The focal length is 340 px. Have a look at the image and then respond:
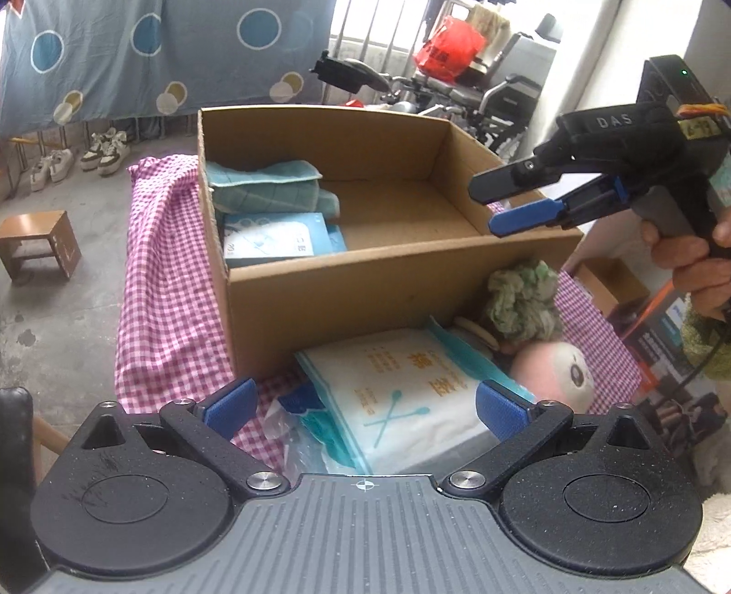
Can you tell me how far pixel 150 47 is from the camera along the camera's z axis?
93.6 centimetres

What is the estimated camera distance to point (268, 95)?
1398 mm

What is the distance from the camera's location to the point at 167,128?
4.338 feet

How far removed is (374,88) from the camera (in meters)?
1.186

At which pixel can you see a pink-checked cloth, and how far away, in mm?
(168, 292), 271 mm

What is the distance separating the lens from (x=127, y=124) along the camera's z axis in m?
1.169

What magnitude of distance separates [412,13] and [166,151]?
1.402 metres

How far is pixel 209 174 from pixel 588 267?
1204 mm

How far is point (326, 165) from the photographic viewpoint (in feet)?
1.394

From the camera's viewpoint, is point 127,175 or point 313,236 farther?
point 127,175

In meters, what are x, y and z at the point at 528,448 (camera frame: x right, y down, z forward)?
(0.036, 0.033, 0.066)

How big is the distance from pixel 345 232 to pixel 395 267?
0.185m

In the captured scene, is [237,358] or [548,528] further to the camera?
[237,358]

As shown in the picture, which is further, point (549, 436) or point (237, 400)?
point (237, 400)

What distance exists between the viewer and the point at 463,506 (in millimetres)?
50

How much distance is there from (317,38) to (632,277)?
1708 millimetres

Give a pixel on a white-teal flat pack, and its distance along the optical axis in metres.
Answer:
(402, 389), 0.203 metres

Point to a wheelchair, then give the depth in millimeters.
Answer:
(494, 95), 1029 millimeters

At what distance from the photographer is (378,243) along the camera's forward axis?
1.255 feet

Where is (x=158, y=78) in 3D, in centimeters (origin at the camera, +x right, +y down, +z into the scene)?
(-92.2, -98.8, 107.1)

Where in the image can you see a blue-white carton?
[273, 238]

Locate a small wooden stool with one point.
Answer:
(41,241)
